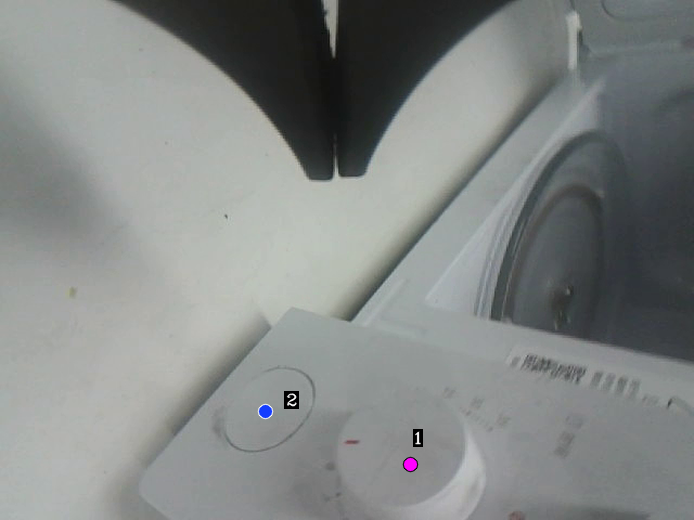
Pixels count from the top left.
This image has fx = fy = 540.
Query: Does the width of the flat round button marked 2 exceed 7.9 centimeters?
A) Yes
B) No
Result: B
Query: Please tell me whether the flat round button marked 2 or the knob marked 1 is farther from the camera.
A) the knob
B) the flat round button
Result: B
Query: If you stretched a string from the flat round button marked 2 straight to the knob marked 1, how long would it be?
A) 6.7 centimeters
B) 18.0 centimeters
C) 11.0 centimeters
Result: A
